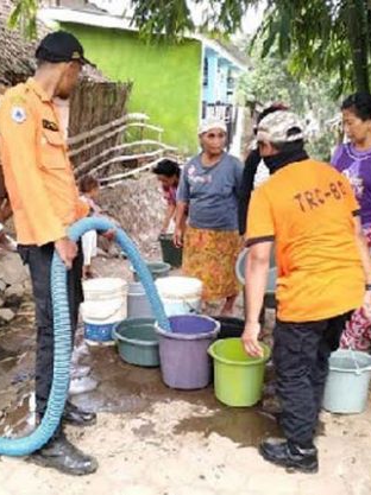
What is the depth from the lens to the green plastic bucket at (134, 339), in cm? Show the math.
Edges: (137, 318), (137, 366)
True size across the line of sight ≈ 29.4 cm
Apparent size = 366 - 318 = 48 px
Focal length ≈ 690 px
Distance = focal length * true size / apparent size = 690 * 29.4 / 48 = 422.6 cm
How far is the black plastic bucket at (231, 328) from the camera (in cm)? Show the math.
Edges: (215, 320), (243, 320)
True size across the line of sight ≈ 17.2 cm
Apparent size = 243 - 215 = 28 px
Distance = focal length * true size / apparent size = 690 * 17.2 / 28 = 423.9 cm
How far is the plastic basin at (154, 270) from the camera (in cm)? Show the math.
Edges: (131, 272), (171, 268)
True size across the line of sight ≈ 31.6 cm
Apparent size = sqrt((171 - 131)^2 + (272 - 268)^2) = 40 px
Distance = focal length * true size / apparent size = 690 * 31.6 / 40 = 545.1 cm
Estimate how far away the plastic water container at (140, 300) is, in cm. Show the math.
Edges: (138, 282), (138, 318)
True size across the line of sight ≈ 25.2 cm
Apparent size = 318 - 282 = 36 px
Distance = focal length * true size / apparent size = 690 * 25.2 / 36 = 483.0 cm
